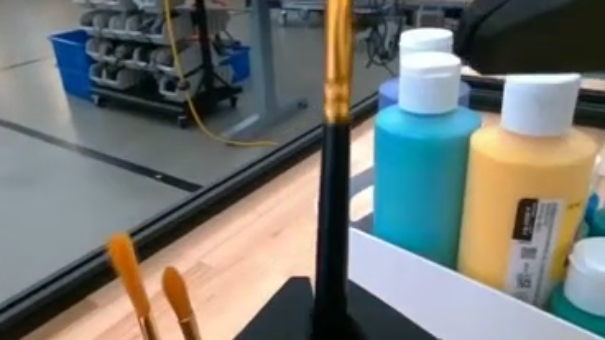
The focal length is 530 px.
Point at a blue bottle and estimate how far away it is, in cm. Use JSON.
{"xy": [424, 127], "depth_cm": 23.9}
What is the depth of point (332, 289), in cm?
9.1
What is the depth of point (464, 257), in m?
0.248
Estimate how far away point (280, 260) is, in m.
0.403
